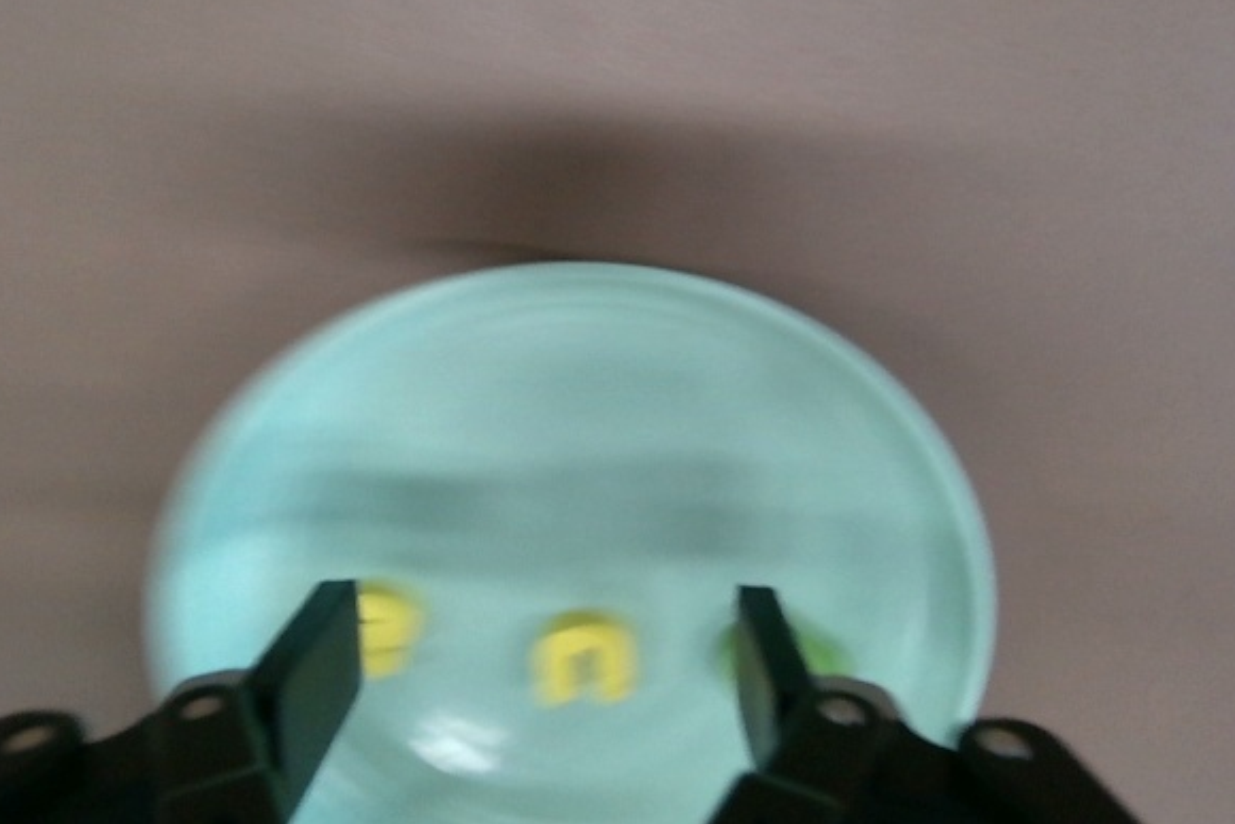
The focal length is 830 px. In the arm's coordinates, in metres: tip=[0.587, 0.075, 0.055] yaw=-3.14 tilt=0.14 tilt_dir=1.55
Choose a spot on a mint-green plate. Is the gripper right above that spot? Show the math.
Mint-green plate: at (539, 450)
Spot straight below the gripper: (564, 497)
Offset right in the image: about -0.006 m
Offset up in the image: about 0.014 m
Image right, in the arm's axes = (cos(yaw), sin(yaw)) = (cos(-3.14), sin(-3.14)) = (-1.000, -0.002)
Image up, in the arm's axes = (-sin(yaw), cos(yaw)) = (0.002, -1.000)
Move = offset right * image right + offset up * image up = -0.006 * (-1.000, -0.002) + 0.014 * (0.002, -1.000) = (0.006, -0.014) m
New position = tip + move = (0.587, 0.075) + (0.006, -0.014) = (0.593, 0.061) m
Length of the move = sqrt(0.006^2 + (-0.014)^2) = 0.015 m
Lined up (within 0.02 m)? 0.015 < 0.02, so yes
